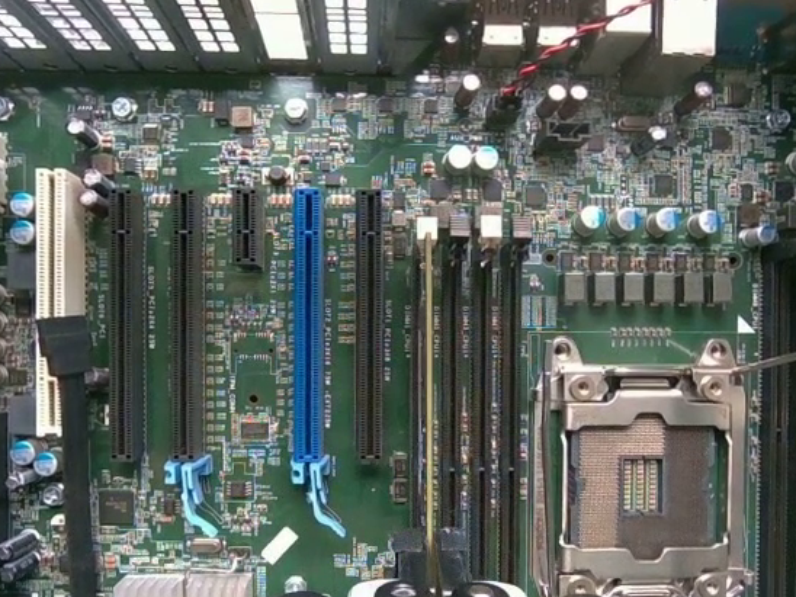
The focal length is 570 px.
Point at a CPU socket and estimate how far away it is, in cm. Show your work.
Pixel: (651, 481)
Endpoints: (536, 482), (744, 482)
Span in pixels = 744 - 536 = 208 px
Physical span ≈ 7.5 cm
Depth = focal length · physical span / span in pixels = 570 · 7.5 / 208 = 20.6 cm
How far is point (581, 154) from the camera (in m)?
0.202
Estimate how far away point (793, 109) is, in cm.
20.5
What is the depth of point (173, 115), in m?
0.197
